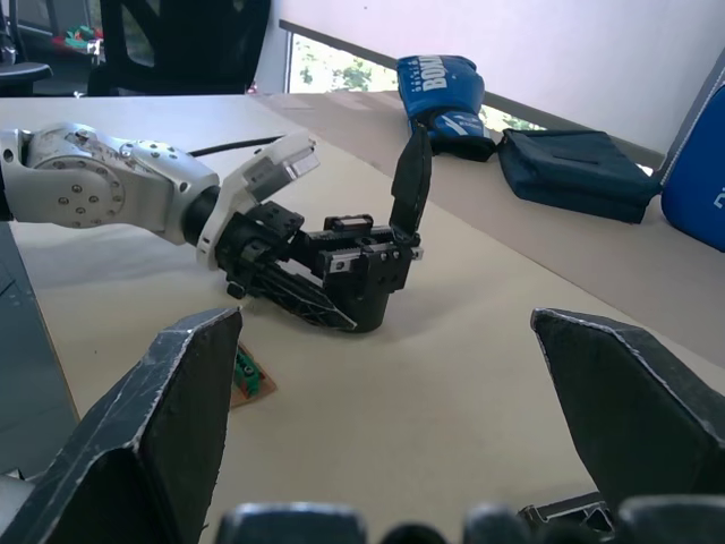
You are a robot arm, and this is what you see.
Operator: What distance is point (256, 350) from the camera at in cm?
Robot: Depth: 27.3 cm.
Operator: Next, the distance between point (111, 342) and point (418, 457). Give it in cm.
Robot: ~18.7 cm
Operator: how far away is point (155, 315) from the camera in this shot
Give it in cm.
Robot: Point (155, 315) sits about 28.4 cm away.
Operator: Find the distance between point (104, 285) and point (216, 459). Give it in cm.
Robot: Just about 26.6 cm.
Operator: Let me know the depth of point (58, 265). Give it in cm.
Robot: That's 30.9 cm.
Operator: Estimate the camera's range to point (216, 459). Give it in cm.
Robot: Roughly 8.4 cm.
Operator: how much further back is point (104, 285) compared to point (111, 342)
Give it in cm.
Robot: Around 4.1 cm deeper.
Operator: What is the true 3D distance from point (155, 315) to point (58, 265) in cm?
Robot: About 9.1 cm.
